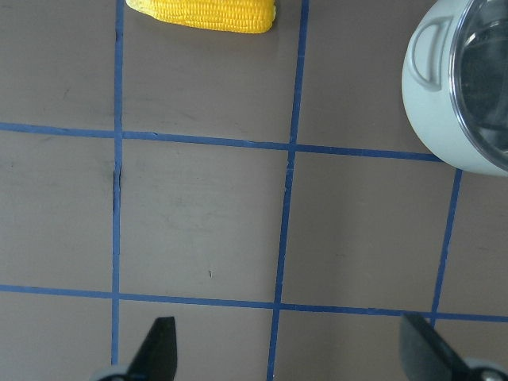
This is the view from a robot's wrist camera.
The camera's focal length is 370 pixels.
Operator: Relative to the gripper, how far over to the left or right is the lid at (479, 69) in inches?
Robot: 10.2 in to the right
Operator: Measure the sideways offset of the pot at (456, 63) from the jaws. Report lengths in inches.
Robot: 7.2 in to the right
Operator: Estimate the distance from the camera to the pot at (456, 63). Report lengths in inches.
Robot: 14.2 in
Operator: Q: in the tool frame, how should the end effector translate to align with the corn at (240, 16) in inches?
Robot: 1.2 in to the left; 9.3 in up
Operator: Depth of the corn at (240, 16) from the viewer in inches?
Robot: 17.3 in
Operator: I'd like the distance from the camera to the lid at (479, 69). Report lengths in inches.
Robot: 17.6 in
